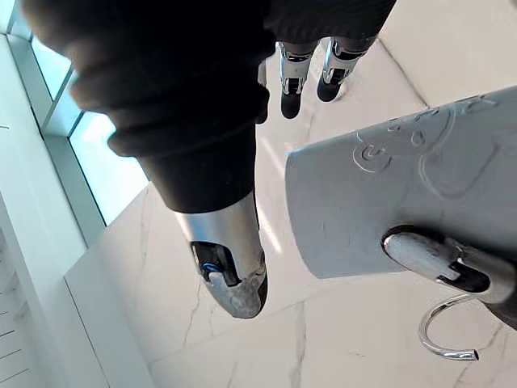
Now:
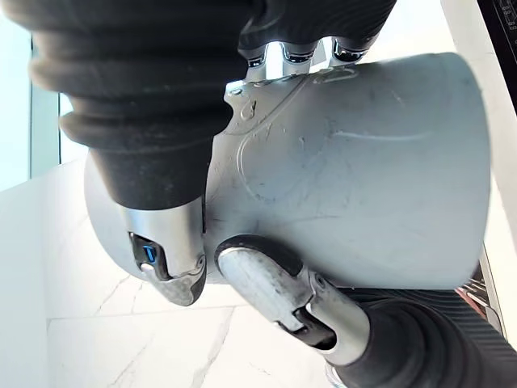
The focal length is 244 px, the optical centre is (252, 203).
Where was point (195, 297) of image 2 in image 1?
on the gripper
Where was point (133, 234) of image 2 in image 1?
on the gripper
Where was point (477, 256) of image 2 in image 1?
out of view
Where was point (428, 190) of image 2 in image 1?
out of view
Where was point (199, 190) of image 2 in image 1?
on the gripper
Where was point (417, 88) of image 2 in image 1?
out of view
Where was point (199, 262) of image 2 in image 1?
on the gripper
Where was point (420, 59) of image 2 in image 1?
out of view
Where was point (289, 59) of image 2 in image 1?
on the gripper
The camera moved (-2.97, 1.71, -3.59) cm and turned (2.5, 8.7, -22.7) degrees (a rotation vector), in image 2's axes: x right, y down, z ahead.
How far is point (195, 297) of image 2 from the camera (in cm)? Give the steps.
Same point in image 1: it moves with the camera, so can't triangulate
Estimated depth ~ 9.1 cm
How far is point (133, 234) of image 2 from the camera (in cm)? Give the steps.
Same point in image 1: it moves with the camera, so can't triangulate
Estimated depth ~ 7.0 cm
